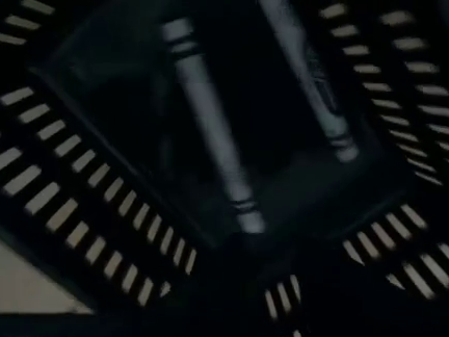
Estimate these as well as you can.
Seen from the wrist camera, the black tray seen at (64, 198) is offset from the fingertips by 6.4 centimetres to the left.
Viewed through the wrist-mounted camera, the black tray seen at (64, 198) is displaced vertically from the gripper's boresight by 1.8 centimetres up.
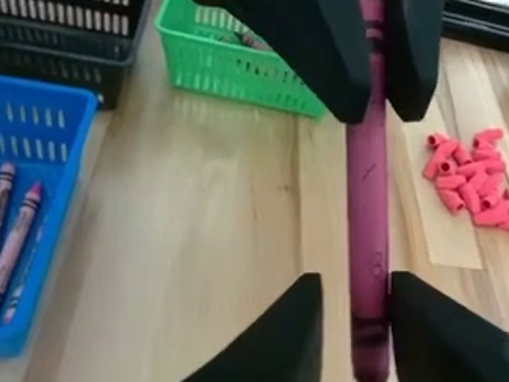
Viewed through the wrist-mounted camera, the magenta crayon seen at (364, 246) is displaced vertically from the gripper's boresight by 1.3 centimetres up.
